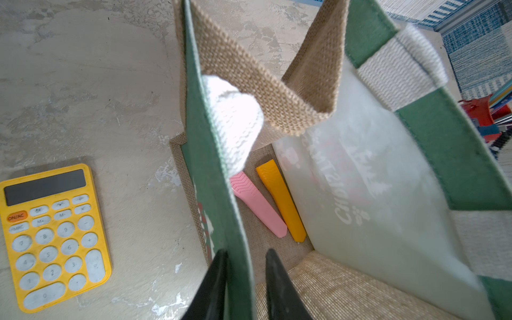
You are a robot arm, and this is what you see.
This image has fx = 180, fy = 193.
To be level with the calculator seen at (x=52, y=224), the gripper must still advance 87 mm.
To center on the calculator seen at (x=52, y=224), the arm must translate left.
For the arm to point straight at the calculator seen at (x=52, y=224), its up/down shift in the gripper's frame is 72 mm down.
